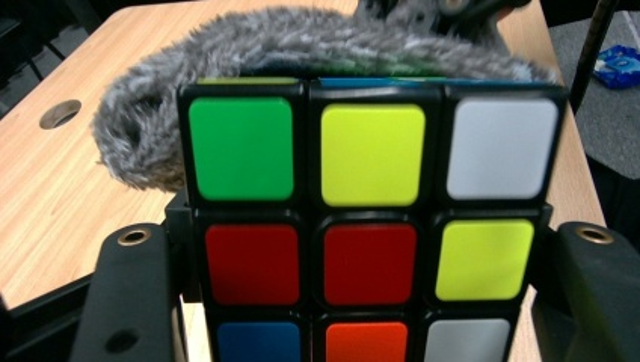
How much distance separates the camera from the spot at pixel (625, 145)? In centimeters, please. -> 98.5 centimeters
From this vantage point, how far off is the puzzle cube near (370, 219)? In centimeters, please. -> 6.8 centimeters
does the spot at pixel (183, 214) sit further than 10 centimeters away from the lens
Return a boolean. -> False
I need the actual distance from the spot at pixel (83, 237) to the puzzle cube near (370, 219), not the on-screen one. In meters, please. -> 0.281 meters
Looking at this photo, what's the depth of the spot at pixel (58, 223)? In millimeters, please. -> 275 millimeters
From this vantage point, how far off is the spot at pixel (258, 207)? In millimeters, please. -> 69 millimeters
